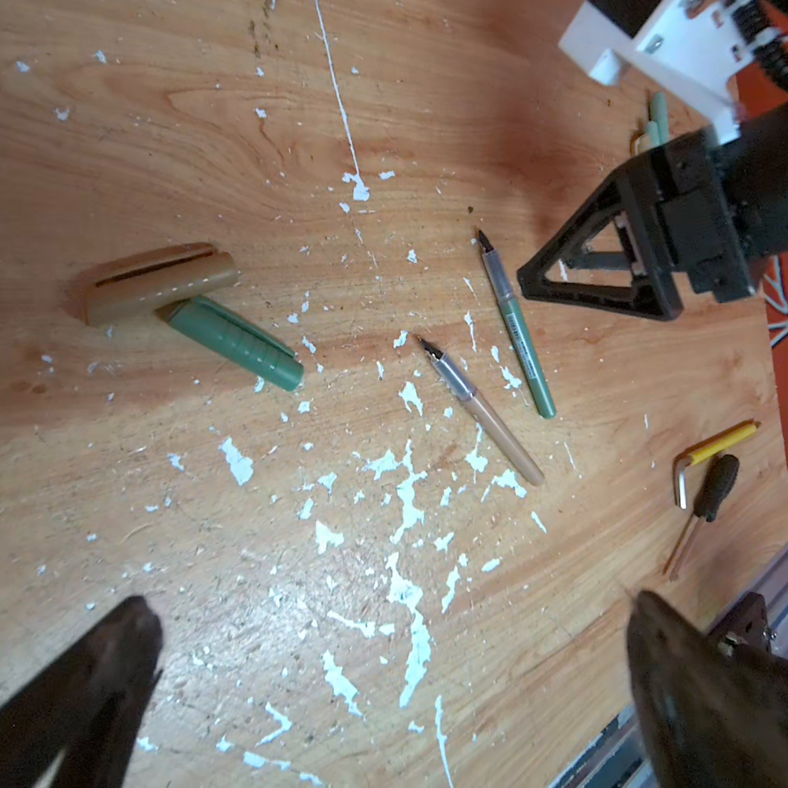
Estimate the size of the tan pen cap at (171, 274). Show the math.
True size: about 5.6 cm
Endpoints: (85, 304), (230, 254)
Apparent size = sqrt((230 - 85)^2 + (304 - 254)^2) = 153 px
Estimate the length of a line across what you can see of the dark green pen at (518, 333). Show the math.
True size: about 12.2 cm
Endpoints: (481, 231), (550, 417)
Apparent size = sqrt((550 - 481)^2 + (417 - 231)^2) = 198 px
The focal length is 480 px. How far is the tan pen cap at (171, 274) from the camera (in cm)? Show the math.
Depth = focal length * true size / apparent size = 480 * 5.6 / 153 = 17.6 cm
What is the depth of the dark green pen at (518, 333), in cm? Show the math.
Depth = focal length * true size / apparent size = 480 * 12.2 / 198 = 29.6 cm
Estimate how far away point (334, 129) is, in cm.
24.4
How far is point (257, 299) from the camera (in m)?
0.215
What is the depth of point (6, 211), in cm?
16.7
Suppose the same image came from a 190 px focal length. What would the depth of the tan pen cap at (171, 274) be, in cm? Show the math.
Depth = focal length * true size / apparent size = 190 * 5.6 / 153 = 7.0 cm
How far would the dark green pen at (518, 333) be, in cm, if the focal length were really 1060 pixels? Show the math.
Depth = focal length * true size / apparent size = 1060 * 12.2 / 198 = 65.3 cm
